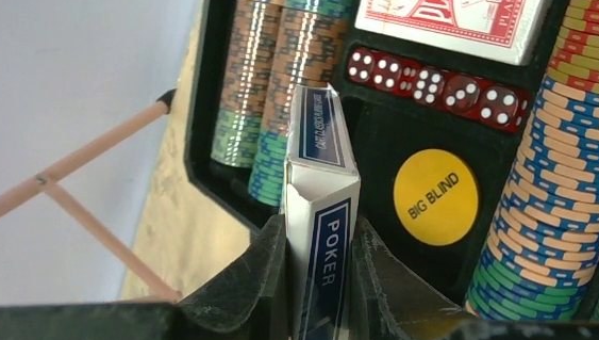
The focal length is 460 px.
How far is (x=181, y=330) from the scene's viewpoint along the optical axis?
0.133 ft

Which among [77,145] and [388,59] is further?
[77,145]

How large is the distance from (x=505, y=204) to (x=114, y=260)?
51.5 centimetres

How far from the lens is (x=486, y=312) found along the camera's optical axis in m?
0.173

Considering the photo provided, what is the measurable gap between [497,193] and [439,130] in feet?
0.143

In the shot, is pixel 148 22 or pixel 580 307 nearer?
pixel 580 307

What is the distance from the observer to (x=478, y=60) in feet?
0.641

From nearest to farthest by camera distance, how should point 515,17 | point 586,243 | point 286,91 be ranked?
point 586,243, point 515,17, point 286,91

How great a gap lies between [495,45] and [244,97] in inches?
6.10

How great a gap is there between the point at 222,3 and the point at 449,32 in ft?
0.524

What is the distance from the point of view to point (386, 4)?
218 millimetres

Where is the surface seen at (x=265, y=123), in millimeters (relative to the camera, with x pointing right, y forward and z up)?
(-19, 267, 27)

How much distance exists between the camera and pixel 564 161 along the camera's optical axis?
14.8 cm

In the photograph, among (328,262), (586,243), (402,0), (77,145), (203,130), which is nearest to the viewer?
(328,262)

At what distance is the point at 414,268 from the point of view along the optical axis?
9.36 inches

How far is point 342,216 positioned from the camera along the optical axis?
121 millimetres

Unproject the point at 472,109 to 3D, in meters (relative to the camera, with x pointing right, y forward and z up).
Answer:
(0.075, 0.195, 0.026)

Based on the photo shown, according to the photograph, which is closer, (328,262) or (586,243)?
(328,262)

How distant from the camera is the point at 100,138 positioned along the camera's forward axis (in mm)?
401

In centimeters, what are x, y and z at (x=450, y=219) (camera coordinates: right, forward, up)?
(7.3, 22.0, -2.4)

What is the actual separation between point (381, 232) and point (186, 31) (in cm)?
29.2

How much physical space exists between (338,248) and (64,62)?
14.63 inches

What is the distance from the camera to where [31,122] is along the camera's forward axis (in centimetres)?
42.5
